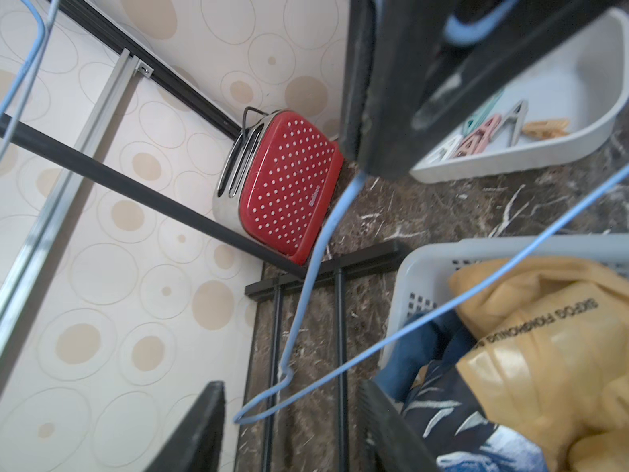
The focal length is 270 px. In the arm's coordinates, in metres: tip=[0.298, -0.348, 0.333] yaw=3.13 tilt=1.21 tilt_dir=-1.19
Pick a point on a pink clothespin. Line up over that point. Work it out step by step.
Pink clothespin: at (475, 143)
Spot straight below the gripper: (292, 393)
Offset right in the picture: about 0.081 m
Offset up in the picture: about 0.316 m
Picture right, in the arm's axes = (cos(yaw), sin(yaw)) = (cos(3.13), sin(3.13)) = (-1.000, 0.012)
Picture up, in the arm's axes = (-sin(yaw), cos(yaw)) = (-0.012, -1.000)
Move = offset right * picture right + offset up * picture up = 0.081 * (-1.000, 0.012) + 0.316 * (-0.012, -1.000) = (-0.085, -0.315) m
Goal = tip + move = (0.298, -0.348) + (-0.085, -0.315) = (0.213, -0.663) m
Distance to move = sqrt((-0.085)^2 + (-0.315)^2) = 0.326 m
Lined up to begin with (within 0.02 m)? 0.326 >= 0.02, so no
